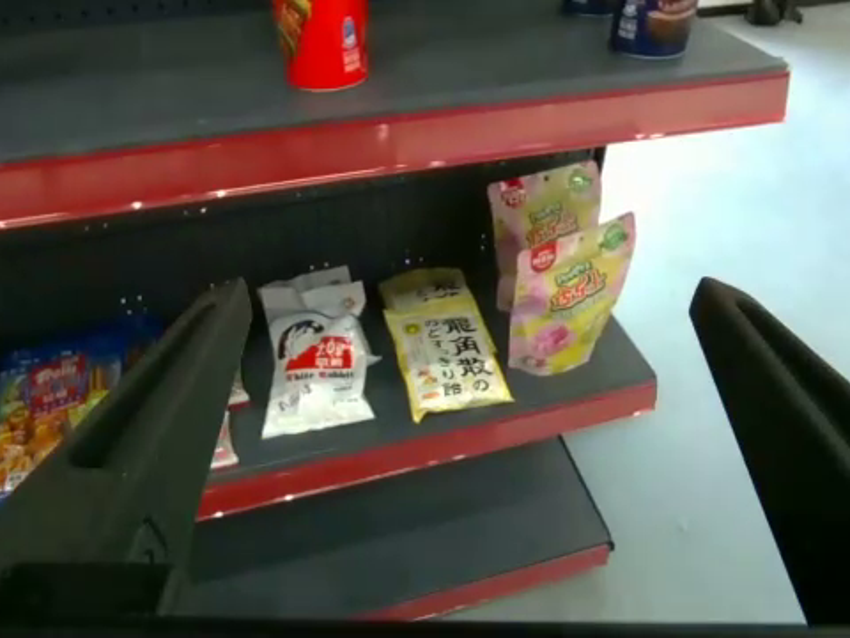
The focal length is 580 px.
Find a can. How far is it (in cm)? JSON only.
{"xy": [337, 29], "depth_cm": 42.2}
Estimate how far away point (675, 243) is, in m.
2.05
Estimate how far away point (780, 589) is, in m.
1.18
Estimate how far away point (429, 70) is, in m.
0.47
